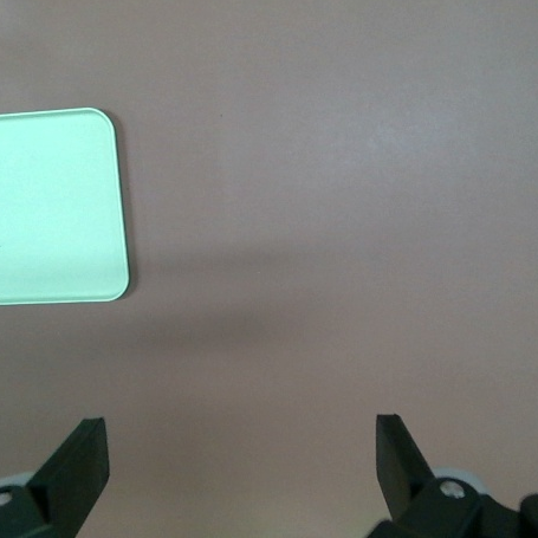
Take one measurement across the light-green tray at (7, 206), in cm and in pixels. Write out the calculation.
True size ≈ 26.7 cm
Opposite edges: (3, 115), (10, 303)
Size in the image = √((10 − 3)² + (303 − 115)²) = 188 px
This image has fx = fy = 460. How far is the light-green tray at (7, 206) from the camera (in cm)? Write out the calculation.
Depth = focal length × true size ÷ size in the image = 460 × 26.7 ÷ 188 = 65.3 cm
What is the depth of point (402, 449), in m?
0.123
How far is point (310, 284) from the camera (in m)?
0.630
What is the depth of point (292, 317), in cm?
63.9
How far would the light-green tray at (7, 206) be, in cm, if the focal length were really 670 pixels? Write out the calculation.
Depth = focal length × true size ÷ size in the image = 670 × 26.7 ÷ 188 = 95.2 cm
